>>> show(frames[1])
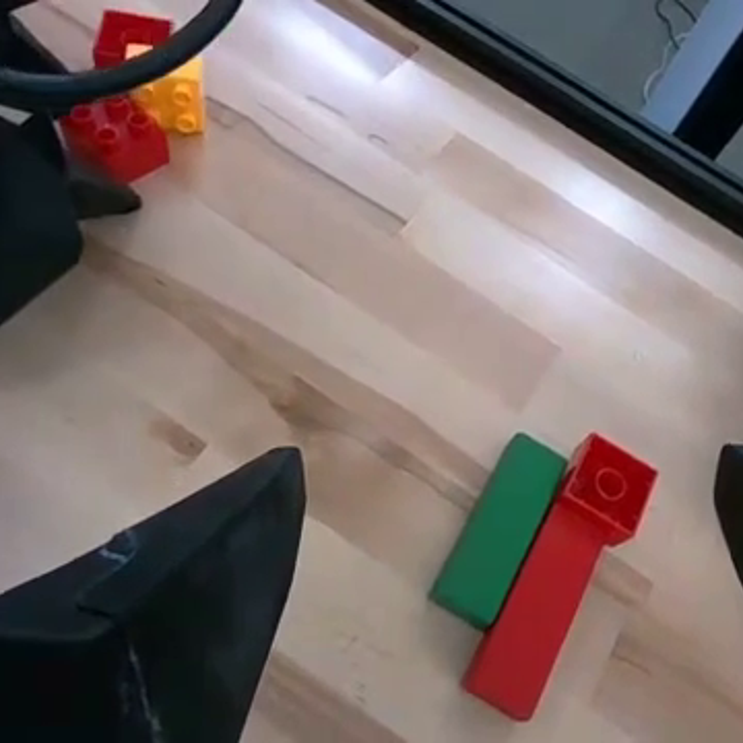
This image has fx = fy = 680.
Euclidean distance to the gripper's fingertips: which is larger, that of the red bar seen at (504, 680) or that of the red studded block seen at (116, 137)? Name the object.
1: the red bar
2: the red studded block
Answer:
2
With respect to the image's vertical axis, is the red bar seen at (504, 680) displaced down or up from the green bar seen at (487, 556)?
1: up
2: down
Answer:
2
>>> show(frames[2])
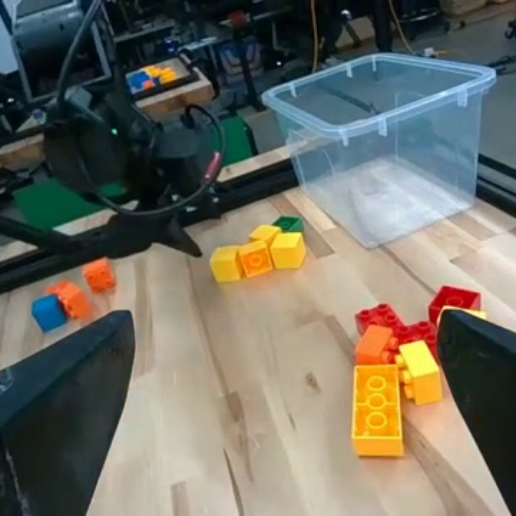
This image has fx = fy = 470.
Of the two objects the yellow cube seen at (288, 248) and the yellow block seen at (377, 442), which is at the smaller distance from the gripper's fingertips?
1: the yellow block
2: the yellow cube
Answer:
1
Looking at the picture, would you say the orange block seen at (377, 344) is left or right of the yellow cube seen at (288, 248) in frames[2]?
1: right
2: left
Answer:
1
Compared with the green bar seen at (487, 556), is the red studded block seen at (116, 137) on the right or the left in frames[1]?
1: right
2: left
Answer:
2
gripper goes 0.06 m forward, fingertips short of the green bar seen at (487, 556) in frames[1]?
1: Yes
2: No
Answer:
1
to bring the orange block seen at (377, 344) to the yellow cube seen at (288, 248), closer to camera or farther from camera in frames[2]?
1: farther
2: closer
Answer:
1
